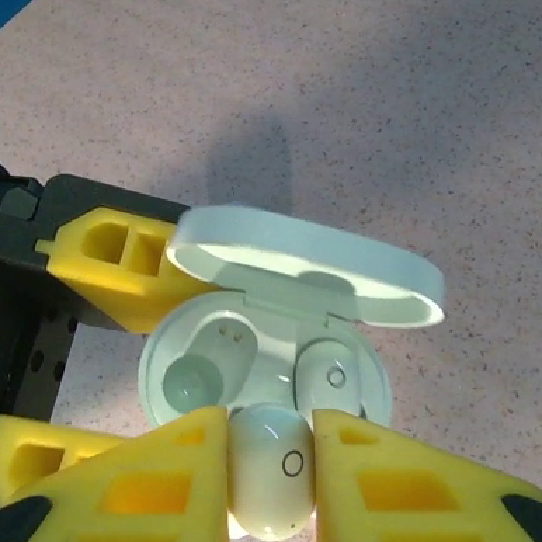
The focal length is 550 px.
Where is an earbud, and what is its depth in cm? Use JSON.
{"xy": [326, 372], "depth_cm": 12.1}
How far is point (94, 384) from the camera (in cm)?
37.2
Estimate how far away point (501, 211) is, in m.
0.38
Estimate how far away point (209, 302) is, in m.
0.13
